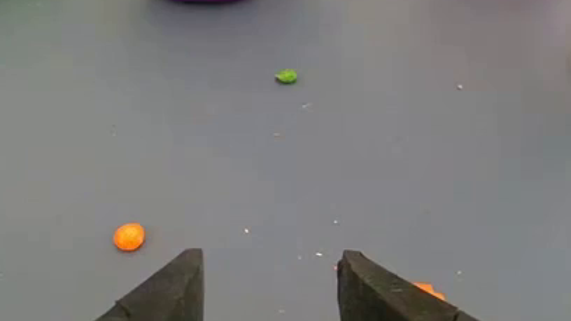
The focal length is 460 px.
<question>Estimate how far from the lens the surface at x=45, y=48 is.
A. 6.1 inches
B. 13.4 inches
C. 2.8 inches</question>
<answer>B. 13.4 inches</answer>
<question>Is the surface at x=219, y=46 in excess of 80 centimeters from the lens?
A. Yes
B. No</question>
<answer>B. No</answer>
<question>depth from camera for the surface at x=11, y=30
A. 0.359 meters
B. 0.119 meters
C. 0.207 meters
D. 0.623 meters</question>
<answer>A. 0.359 meters</answer>
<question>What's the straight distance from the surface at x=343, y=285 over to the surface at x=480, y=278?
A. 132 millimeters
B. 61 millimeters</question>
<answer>A. 132 millimeters</answer>
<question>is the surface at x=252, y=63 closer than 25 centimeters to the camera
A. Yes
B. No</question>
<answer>B. No</answer>
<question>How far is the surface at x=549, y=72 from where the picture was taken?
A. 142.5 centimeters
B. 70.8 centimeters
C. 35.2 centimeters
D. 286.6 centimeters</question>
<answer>C. 35.2 centimeters</answer>
